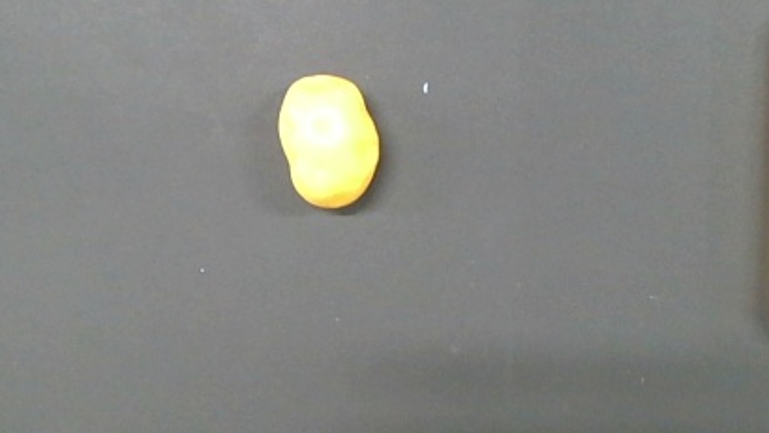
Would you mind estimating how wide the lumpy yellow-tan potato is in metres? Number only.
0.063

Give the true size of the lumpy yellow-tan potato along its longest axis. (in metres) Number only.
0.095

